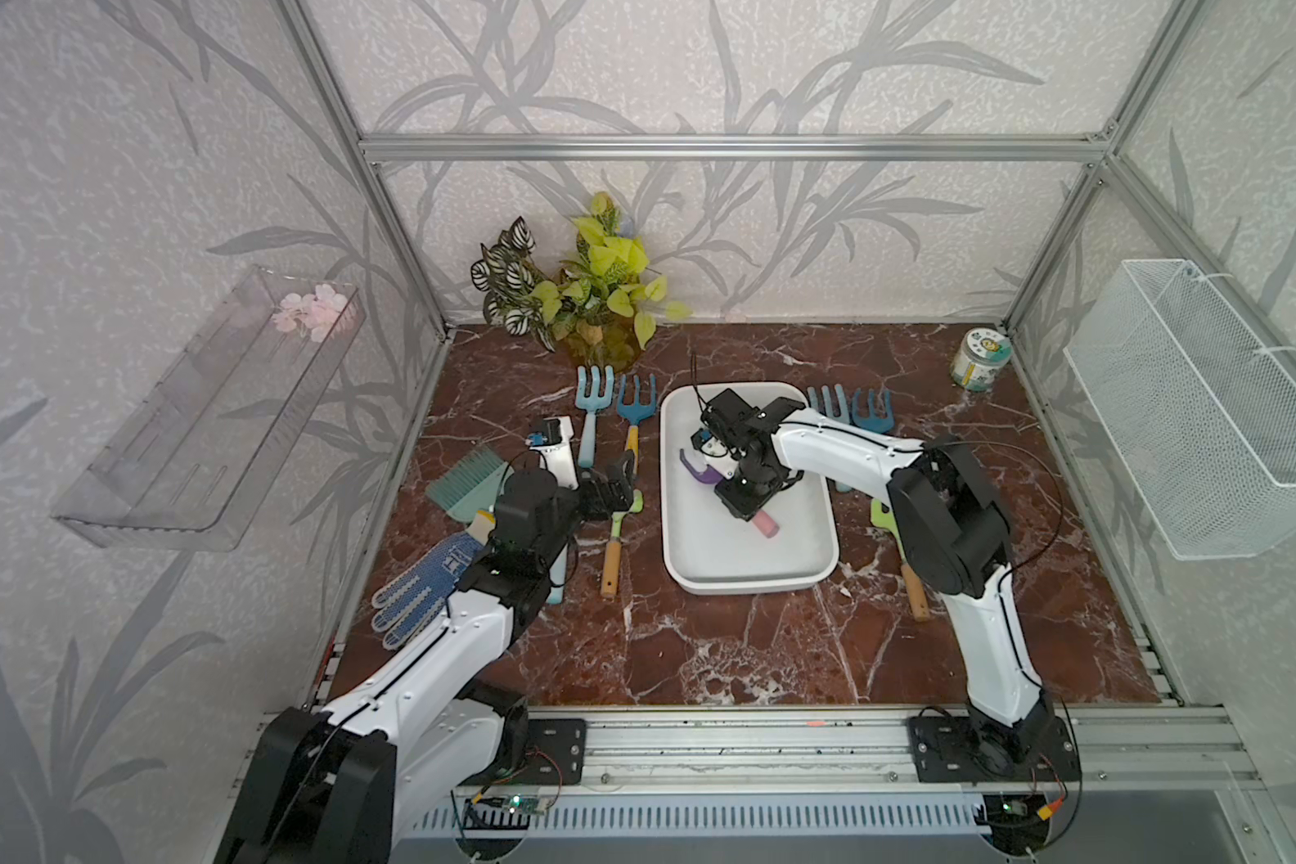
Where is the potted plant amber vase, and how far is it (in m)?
(596, 303), 1.025 m
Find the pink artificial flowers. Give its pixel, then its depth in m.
(316, 314), 0.781 m
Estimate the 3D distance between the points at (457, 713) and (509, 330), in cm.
57.3
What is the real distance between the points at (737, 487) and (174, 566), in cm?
66.1
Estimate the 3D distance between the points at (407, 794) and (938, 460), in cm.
54.7
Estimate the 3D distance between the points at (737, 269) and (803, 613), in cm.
63.7
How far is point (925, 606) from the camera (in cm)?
84.8
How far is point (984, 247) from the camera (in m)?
1.14
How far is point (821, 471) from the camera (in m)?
0.67
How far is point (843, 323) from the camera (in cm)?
123.0
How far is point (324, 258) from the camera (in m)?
0.91
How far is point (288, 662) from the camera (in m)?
0.83
